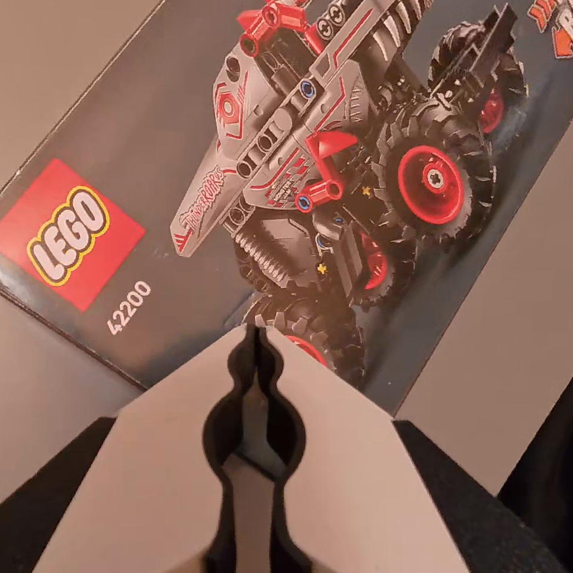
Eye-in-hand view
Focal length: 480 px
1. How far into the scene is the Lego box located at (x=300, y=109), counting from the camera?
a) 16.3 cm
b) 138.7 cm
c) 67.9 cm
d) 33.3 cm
a) 16.3 cm
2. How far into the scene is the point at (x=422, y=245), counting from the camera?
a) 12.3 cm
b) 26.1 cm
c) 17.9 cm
c) 17.9 cm
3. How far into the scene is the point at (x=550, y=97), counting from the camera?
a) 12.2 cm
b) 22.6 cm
b) 22.6 cm
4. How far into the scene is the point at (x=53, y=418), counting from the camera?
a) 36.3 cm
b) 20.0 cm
b) 20.0 cm
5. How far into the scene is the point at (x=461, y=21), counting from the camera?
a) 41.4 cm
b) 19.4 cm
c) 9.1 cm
b) 19.4 cm
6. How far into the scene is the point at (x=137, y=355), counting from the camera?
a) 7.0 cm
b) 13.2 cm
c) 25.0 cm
b) 13.2 cm
